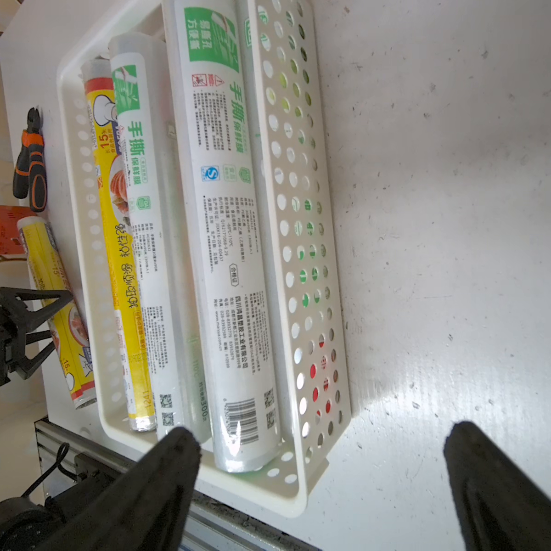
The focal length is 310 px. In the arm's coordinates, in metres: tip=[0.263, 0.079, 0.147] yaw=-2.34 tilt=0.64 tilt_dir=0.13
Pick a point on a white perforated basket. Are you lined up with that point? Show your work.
White perforated basket: pixel (292, 267)
Going straight down, the gripper lands at: (415, 334)
Offset right in the image ≈ -0.059 m
Offset up in the image ≈ 0.046 m
Image right, in the arm's axes = (cos(yaw), sin(yaw)) = (cos(-2.34), sin(-2.34)) = (-0.696, -0.718)
Image up, in the arm's axes = (-sin(yaw), cos(yaw)) = (0.718, -0.696)
Move = offset right × image right + offset up × image up = -0.059 × (-0.696, -0.718) + 0.046 × (0.718, -0.696) = (0.074, 0.010) m
Target = tip + move = (0.263, 0.079) + (0.074, 0.010) = (0.337, 0.089) m
Length of the move = √(0.074² + 0.010²) = 0.075 m
Lined up (within 0.02 m)? 0.075 ≥ 0.02, so no
